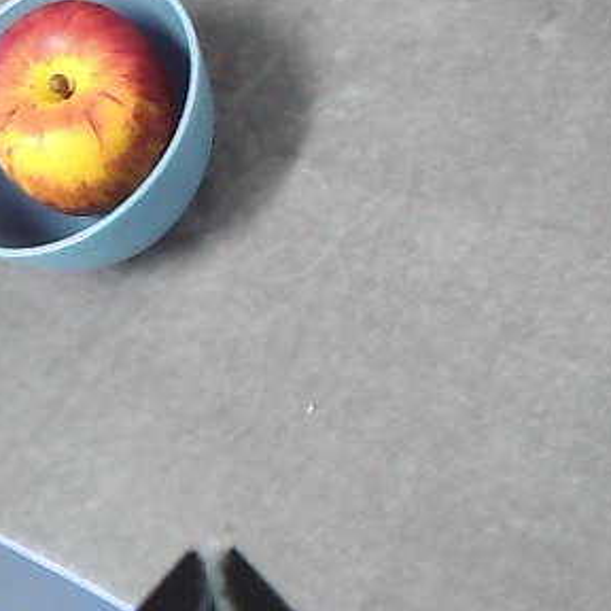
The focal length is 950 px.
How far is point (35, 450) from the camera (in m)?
0.382
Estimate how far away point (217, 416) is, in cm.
35.5
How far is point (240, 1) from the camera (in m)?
0.407
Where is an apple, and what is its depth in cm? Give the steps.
Position in the image: (75, 90)
Endpoints: (6, 173), (142, 37)
Span in pixels = √((142 − 6)² + (173 − 37)²) = 192 px
Actual span ≈ 7.1 cm
Depth = focal length × actual span / span in pixels = 950 × 7.1 / 192 = 35.1 cm
